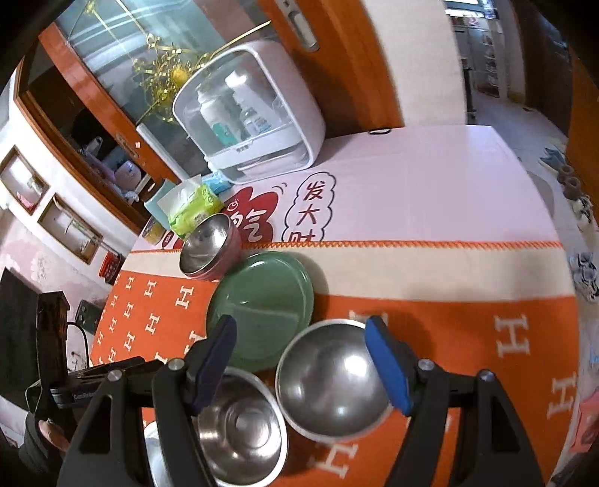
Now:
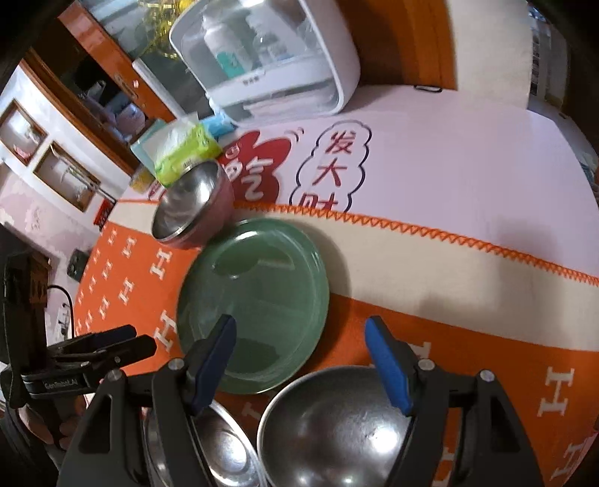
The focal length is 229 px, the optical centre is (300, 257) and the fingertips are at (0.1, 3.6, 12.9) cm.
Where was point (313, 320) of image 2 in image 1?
[304, 317]
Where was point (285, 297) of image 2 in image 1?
[285, 303]
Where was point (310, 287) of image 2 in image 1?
[300, 295]
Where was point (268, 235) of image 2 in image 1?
[270, 263]
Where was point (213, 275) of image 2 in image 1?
[231, 298]
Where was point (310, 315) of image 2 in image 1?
[301, 315]
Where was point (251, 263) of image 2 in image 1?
[258, 285]
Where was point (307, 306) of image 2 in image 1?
[299, 309]
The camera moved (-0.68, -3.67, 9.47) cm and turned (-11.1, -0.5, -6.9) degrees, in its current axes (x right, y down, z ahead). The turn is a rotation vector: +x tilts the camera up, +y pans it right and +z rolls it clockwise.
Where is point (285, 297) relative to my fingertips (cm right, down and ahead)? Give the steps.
In image 1: (285, 303)
Lens distortion: small
With the camera's turn undone = (285, 303) rotated by (11.1, 0.5, 6.9) degrees = (285, 256)
Shift in y = 256 − 297 = -41 px
Pixels from centre = 256 − 257 = -1 px
Depth = (focal length × move down − pixels from centre × move ahead) / shift = (229 × (-3.67) − (-1) × 9.47) / (-41) = (-840.43 − (-9.47)) / (-41) = -830.96 / (-41) = 20.3 cm
Right of the camera = (x − centre x) × depth / focal length = (285 − 300) × 20.3 / 229 = -1.3 cm
Down from the camera = (y − centre y) × depth / focal length = (297 − 257) × 20.3 / 229 = 3.5 cm
From the fingertips = (right, down, depth) − fingertips = (-1.3, 3.5, 20.3) − (0.1, 3.6, 12.9) = (-1.4, -0.1, 7.4) cm
Between the fingers? no
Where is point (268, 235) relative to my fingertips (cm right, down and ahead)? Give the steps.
In image 1: (270, 263)
Lens distortion: small
With the camera's turn undone = (270, 263) rotated by (11.1, 0.5, 6.9) degrees = (274, 215)
Shift in y = 215 − 235 = -20 px
Pixels from centre = 215 − 257 = -42 px
Depth = (focal length × move down − pixels from centre × move ahead) / shift = (229 × (-3.67) − (-42) × 9.47) / (-20) = (-840.43 − (-397.74)) / (-20) = -442.69 / (-20) = 22.1 cm
Right of the camera = (x − centre x) × depth / focal length = (268 − 300) × 22.1 / 229 = -3.1 cm
Down from the camera = (y − centre y) × depth / focal length = (235 − 257) × 22.1 / 229 = -2.1 cm
From the fingertips = (right, down, depth) − fingertips = (-3.1, -2.1, 22.1) − (0.1, 3.6, 12.9) = (-3.2, -5.7, 9.2) cm
Between the fingers? no
